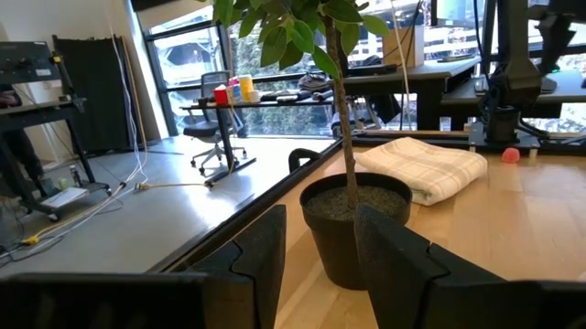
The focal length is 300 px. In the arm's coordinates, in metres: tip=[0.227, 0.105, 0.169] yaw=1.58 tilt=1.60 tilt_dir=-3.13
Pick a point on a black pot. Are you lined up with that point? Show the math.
Black pot: pixel (332, 231)
Going straight down, the gripper lands: below the image
Offset right in the image ≈ 0.014 m
Offset up in the image ≈ 0.155 m
Image right, in the arm's axes = (cos(yaw), sin(yaw)) = (cos(1.58), sin(1.58)) = (-0.009, 1.000)
Image up, in the arm's axes = (-sin(yaw), cos(yaw)) = (-1.000, -0.009)
Move = offset right * image right + offset up * image up = 0.014 * (-0.009, 1.000) + 0.155 * (-1.000, -0.009) = (-0.155, 0.013) m
Target = tip + move = (0.227, 0.105) + (-0.155, 0.013) = (0.072, 0.118) m
Distance to move = sqrt((-0.155)^2 + 0.013^2) = 0.156 m
Lined up (within 0.02 m)? 0.156 >= 0.02, so no
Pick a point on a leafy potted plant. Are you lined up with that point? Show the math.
Leafy potted plant: pixel (291, 18)
Going straight down, the gripper lands: below the image
Offset right in the image ≈ -0.005 m
Offset up in the image ≈ 0.131 m
Image right, in the arm's axes = (cos(yaw), sin(yaw)) = (cos(1.58), sin(1.58)) = (-0.009, 1.000)
Image up, in the arm's axes = (-sin(yaw), cos(yaw)) = (-1.000, -0.009)
Move = offset right * image right + offset up * image up = -0.005 * (-0.009, 1.000) + 0.131 * (-1.000, -0.009) = (-0.131, -0.006) m
Target = tip + move = (0.227, 0.105) + (-0.131, -0.006) = (0.096, 0.099) m
Distance to move = sqrt((-0.131)^2 + (-0.006)^2) = 0.131 m
Lined up (within 0.02 m)? 0.131 >= 0.02, so no
